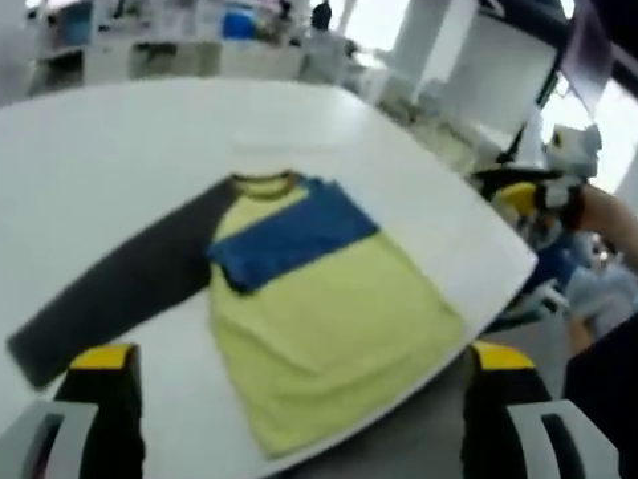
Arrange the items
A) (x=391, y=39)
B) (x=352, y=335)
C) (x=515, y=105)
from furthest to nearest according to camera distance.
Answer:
1. (x=391, y=39)
2. (x=515, y=105)
3. (x=352, y=335)

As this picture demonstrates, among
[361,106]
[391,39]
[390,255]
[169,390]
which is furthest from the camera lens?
[391,39]

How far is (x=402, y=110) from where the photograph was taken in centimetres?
363.0

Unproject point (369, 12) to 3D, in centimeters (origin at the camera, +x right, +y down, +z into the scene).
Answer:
(112.3, -458.5, 432.7)

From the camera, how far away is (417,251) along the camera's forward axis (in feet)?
1.74

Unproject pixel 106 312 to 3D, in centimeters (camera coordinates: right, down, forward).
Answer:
(-25.2, 9.1, 26.0)

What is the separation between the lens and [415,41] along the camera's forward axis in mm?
3589

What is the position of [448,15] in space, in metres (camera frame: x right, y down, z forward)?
(2.049, -3.334, 2.918)

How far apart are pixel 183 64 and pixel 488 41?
506.0 cm

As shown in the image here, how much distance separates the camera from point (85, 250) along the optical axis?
300 millimetres

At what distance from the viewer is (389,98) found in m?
3.84

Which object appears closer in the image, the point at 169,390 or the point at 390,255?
the point at 169,390

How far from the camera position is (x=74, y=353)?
0.21 m

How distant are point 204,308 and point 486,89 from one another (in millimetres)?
5210

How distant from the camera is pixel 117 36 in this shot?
1.39 metres

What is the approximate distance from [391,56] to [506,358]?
17.841 ft

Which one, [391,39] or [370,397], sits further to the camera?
[391,39]

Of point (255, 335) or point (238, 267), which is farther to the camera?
point (238, 267)

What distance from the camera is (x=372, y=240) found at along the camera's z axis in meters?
0.51

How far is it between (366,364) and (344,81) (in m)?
2.47

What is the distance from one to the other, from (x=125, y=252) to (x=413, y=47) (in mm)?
4960

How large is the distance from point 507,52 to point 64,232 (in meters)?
5.46

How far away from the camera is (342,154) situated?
72.6 centimetres
